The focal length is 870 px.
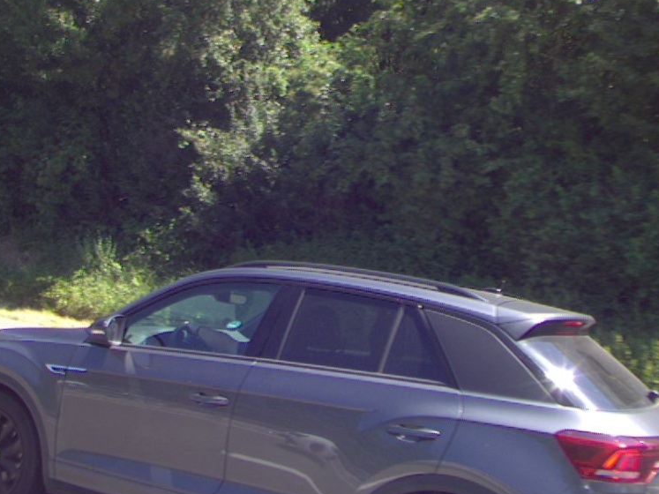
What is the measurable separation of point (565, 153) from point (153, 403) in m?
15.1

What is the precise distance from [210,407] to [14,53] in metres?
21.7

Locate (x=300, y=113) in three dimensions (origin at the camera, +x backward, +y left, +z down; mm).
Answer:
(-19568, 677, -2866)

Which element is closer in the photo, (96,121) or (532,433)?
(532,433)

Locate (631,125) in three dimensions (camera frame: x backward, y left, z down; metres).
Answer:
(-16.23, -5.41, -2.10)

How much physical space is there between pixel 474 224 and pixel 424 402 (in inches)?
601

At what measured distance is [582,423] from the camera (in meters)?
3.28

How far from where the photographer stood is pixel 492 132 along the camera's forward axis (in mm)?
17820

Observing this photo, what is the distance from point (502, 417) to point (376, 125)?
1571 centimetres

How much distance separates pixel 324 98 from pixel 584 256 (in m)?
6.51

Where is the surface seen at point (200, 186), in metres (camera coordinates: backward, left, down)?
(-21.44, 3.21, -1.43)

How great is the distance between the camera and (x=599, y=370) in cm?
340

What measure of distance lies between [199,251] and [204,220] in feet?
3.25

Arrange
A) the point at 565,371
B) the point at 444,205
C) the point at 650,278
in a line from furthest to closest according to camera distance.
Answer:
the point at 444,205 > the point at 650,278 > the point at 565,371

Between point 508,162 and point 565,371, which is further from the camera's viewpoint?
point 508,162

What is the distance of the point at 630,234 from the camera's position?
1615 centimetres

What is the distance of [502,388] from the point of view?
3.63 meters

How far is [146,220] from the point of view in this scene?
2181 cm

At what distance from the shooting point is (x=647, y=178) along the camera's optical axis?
16.4 m

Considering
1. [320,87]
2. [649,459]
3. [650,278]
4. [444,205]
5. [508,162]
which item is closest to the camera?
[649,459]

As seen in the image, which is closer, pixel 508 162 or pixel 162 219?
pixel 508 162

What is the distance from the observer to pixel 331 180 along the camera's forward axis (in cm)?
1879

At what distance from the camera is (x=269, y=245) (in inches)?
729
